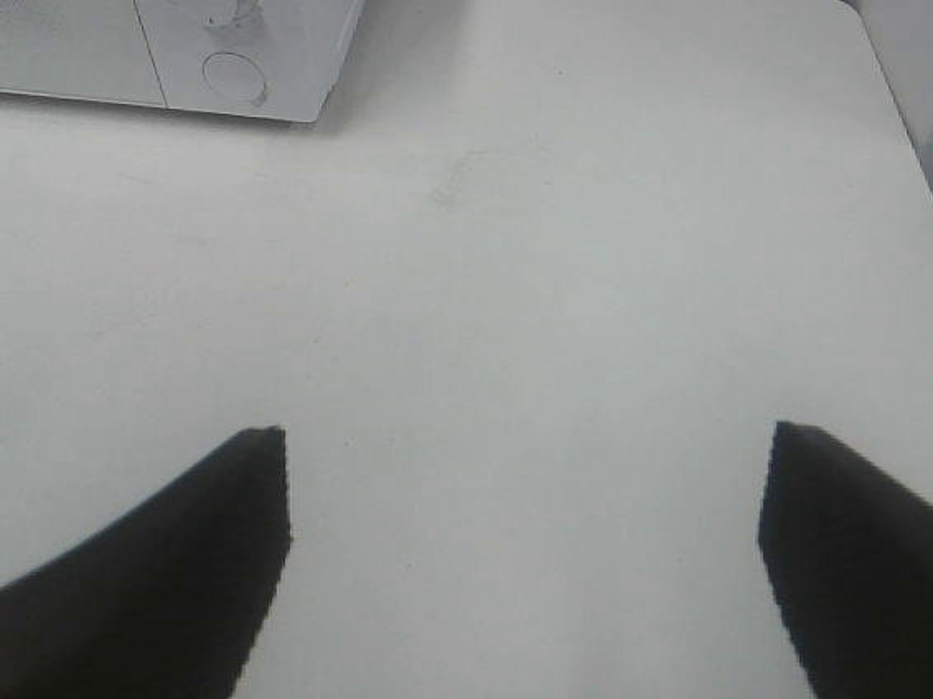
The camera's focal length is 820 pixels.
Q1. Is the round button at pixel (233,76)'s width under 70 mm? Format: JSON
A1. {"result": true}

